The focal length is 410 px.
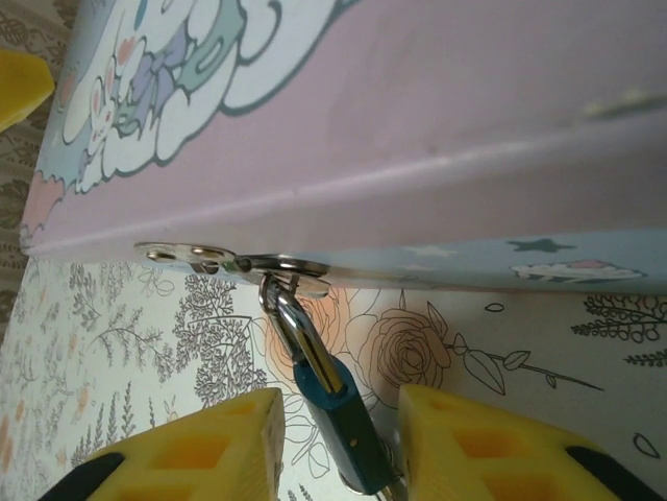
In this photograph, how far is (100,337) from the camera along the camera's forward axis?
0.265m

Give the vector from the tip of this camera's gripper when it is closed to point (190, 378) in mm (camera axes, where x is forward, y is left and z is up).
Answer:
(86, 66, -21)

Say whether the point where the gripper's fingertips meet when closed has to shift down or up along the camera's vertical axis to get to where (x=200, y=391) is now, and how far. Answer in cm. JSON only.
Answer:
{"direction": "down", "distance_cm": 2.4}

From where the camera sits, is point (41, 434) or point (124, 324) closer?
point (124, 324)

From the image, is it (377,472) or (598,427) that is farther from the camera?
(377,472)

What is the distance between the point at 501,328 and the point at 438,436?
3.5cm

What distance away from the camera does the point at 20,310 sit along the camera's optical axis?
0.462 m

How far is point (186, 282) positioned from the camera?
20.0 centimetres

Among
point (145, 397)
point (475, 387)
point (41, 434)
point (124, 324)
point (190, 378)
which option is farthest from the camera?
point (41, 434)

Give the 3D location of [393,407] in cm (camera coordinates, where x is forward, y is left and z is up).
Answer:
(10.7, -1.5, -4.1)

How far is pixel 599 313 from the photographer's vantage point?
8.0 centimetres

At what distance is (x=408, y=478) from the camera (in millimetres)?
82

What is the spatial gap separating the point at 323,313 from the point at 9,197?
1.976 ft

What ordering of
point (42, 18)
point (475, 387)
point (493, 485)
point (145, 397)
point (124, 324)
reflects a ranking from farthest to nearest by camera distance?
point (42, 18), point (124, 324), point (145, 397), point (475, 387), point (493, 485)

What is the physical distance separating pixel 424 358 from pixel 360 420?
24 mm

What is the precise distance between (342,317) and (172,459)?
68 mm

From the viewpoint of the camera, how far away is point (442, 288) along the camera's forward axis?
100 millimetres

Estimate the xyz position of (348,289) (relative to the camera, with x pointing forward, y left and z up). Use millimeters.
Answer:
(127, -4, -12)

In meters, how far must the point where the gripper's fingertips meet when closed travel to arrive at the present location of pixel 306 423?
0.039

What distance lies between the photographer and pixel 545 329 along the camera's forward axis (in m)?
0.086

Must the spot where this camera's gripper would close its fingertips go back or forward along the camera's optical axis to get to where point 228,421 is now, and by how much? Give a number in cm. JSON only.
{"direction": "back", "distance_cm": 1.9}

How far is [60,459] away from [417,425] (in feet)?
0.977

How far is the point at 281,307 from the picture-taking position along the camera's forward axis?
86 mm

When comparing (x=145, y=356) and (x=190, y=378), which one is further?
(x=145, y=356)

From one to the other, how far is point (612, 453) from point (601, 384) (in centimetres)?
1.2

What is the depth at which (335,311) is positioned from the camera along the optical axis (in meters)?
0.128

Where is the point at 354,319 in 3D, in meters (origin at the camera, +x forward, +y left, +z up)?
(0.122, -0.005, -0.021)
